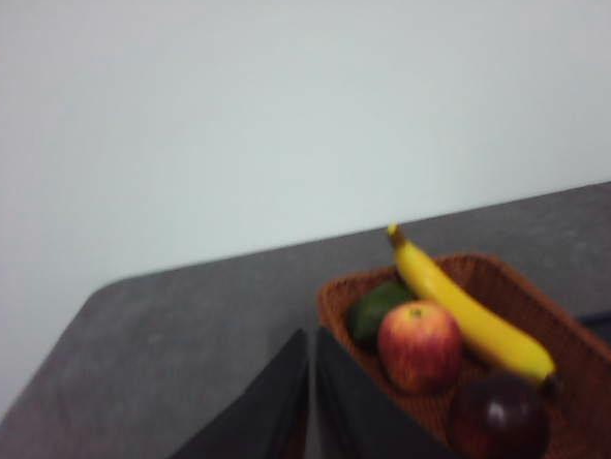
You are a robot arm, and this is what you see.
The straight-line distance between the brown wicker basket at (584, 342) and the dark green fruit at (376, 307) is 0.17 meters.
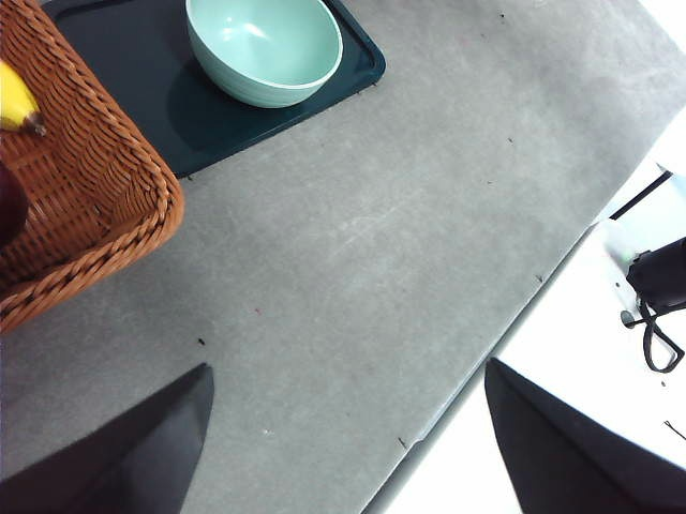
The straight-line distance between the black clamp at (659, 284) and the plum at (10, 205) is 0.55 meters.
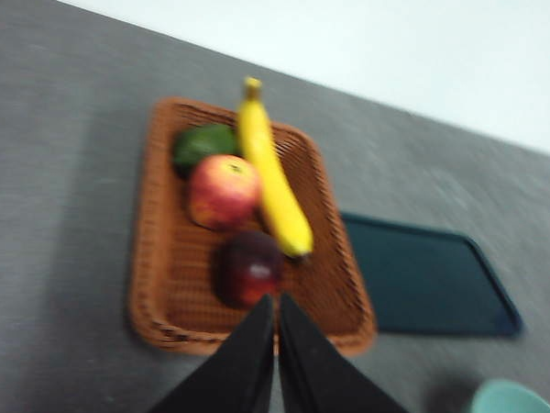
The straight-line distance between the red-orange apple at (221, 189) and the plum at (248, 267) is 0.08 meters.
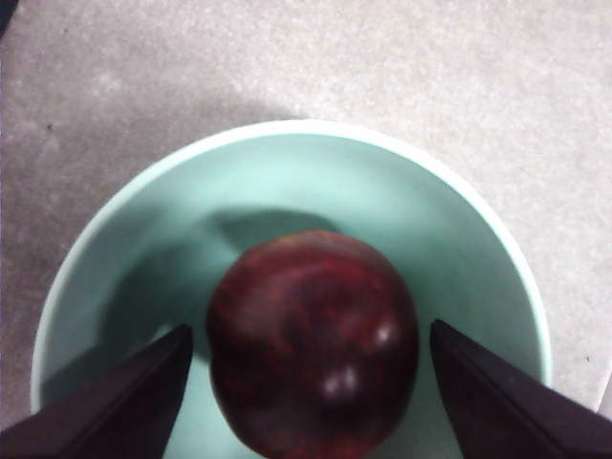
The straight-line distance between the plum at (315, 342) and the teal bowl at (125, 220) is 0.05 meters.
